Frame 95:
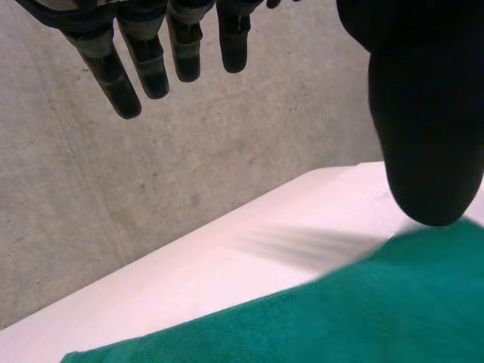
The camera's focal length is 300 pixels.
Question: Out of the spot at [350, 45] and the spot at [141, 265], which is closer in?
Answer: I'd say the spot at [141, 265].

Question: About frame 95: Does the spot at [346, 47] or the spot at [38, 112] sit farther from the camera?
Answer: The spot at [346, 47] is more distant.

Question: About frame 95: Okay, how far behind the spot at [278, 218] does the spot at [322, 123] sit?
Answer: By about 40.6 cm.

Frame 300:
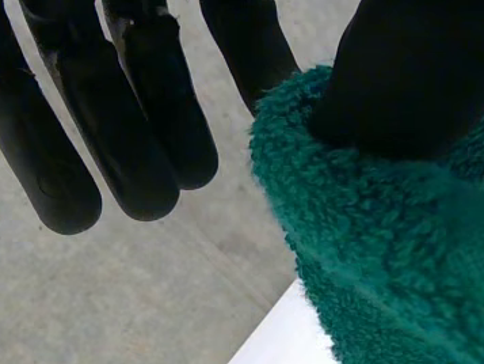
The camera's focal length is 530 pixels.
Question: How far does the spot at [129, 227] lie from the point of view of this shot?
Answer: Somewhere near 72.5 cm.

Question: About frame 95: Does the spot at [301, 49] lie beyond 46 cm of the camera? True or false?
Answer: True.

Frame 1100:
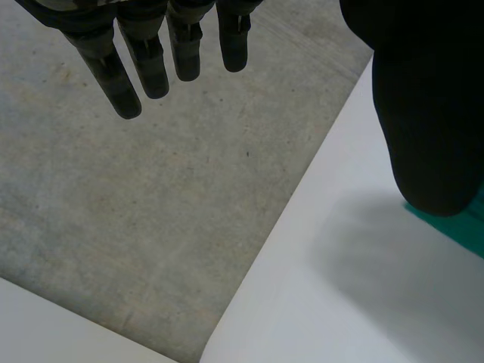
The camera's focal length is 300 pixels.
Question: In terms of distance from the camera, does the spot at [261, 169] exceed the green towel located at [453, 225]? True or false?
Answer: True.

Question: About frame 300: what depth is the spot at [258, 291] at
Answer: I'd estimate 77.3 cm.

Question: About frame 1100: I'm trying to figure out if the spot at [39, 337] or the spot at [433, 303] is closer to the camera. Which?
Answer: The spot at [433, 303] is the nearer one.

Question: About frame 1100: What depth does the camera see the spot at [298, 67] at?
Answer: Estimated at 49.3 cm.

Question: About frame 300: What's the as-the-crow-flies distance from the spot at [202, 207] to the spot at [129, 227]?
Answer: 10.9 cm or so.

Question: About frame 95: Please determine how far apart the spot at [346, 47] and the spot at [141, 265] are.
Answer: 103.9 cm or so.

